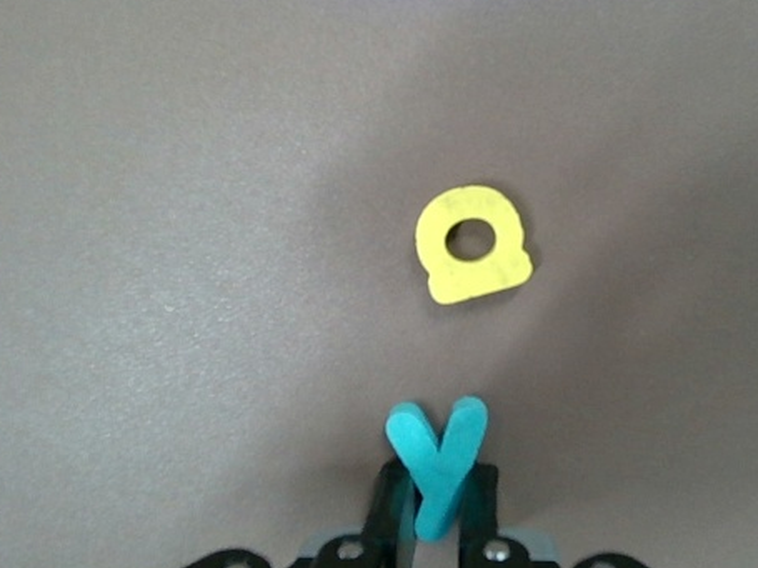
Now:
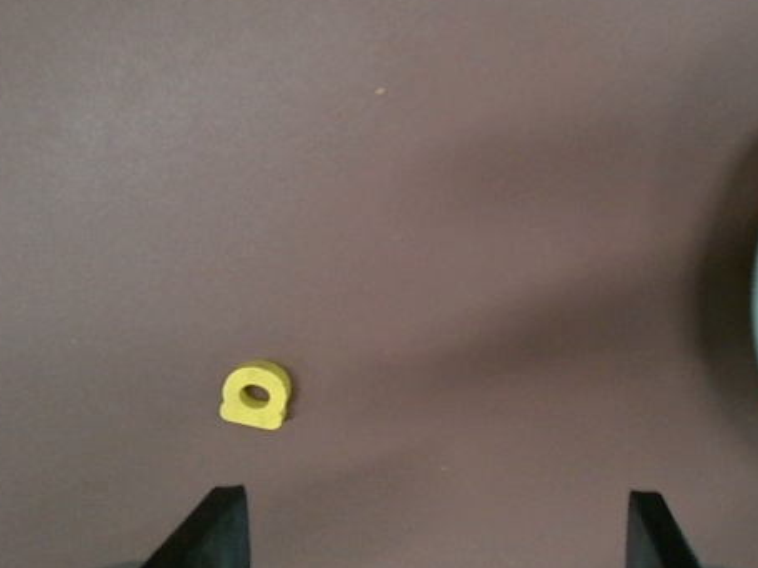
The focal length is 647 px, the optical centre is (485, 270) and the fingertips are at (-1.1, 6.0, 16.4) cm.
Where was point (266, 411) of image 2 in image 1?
[499, 258]
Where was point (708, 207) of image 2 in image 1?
out of view
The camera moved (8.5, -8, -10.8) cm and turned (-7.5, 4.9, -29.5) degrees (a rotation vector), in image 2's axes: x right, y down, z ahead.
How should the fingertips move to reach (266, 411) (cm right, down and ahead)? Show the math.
In image 1: (499, 258)
Lens distortion: small
Without the rotation = (499, 258) rotated by (7.5, -4.9, 29.5) degrees = (472, 171)
Disparity in y = 171 - 411 = -240 px
Pixels from centre = 171 - 270 = -99 px
Depth = (focal length * move down - pixels from centre * move ahead) / disparity = (647 * (-8) - (-99) * (-10.8)) / (-240) = (-5176 - 1069.2) / (-240) = -6245.2 / (-240) = 26.0 cm
Right of the camera = (x - centre x) * depth / focal length = (266 - 485) * 26.0 / 647 = -8.8 cm
Down from the camera = (y - centre y) * depth / focal length = (411 - 270) * 26.0 / 647 = 5.7 cm
From the fingertips = (right, down, depth) - fingertips = (-8.8, 5.7, 26.0) - (-1.1, 6.0, 16.4) = (-7.7, -0.3, 9.6) cm
Between the fingers? no
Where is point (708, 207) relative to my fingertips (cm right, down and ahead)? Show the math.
In image 1: out of view, so can't triangulate
Depth by eye: about 24.9 cm
Right of the camera = (x - centre x) * depth / focal length = (708 - 485) * 24.9 / 647 = 8.6 cm
Down from the camera = (y - centre y) * depth / focal length = (207 - 270) * 24.9 / 647 = -2.4 cm
From the fingertips = (right, down, depth) - fingertips = (8.6, -2.4, 24.9) - (-1.1, 6.0, 16.4) = (9.7, -8.4, 8.5) cm
Between the fingers? no
